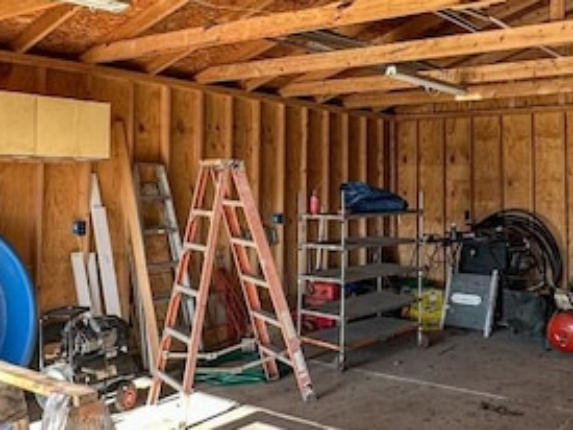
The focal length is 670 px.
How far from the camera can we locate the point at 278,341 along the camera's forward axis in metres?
6.45

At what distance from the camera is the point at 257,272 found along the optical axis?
671 cm

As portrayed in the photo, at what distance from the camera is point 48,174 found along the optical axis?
17.6 feet

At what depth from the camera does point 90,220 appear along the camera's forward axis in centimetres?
562

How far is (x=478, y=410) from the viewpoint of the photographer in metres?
4.69

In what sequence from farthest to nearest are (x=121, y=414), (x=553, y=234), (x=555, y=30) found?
(x=553, y=234)
(x=121, y=414)
(x=555, y=30)

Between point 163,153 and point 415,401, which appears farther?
point 163,153

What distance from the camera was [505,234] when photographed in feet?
24.9

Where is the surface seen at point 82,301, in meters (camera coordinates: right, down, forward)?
(-1.59, 0.66, 5.53)

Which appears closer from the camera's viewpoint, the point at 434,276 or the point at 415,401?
the point at 415,401

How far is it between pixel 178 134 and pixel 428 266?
12.0 feet

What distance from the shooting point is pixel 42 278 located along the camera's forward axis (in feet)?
17.6

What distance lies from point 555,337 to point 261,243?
3.26 m

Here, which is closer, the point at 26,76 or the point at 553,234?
the point at 26,76

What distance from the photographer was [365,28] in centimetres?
590

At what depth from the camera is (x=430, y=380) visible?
5.42 meters

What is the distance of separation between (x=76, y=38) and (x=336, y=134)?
144 inches

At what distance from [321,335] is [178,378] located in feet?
4.70

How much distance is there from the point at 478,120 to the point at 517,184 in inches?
36.7

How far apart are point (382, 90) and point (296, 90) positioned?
3.06 feet

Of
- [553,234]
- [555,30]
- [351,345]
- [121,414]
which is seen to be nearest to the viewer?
[555,30]

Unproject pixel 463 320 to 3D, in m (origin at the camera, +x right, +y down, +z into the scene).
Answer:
(1.95, 1.12, 7.29)

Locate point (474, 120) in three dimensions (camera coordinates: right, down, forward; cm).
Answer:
(234, -119, 807)
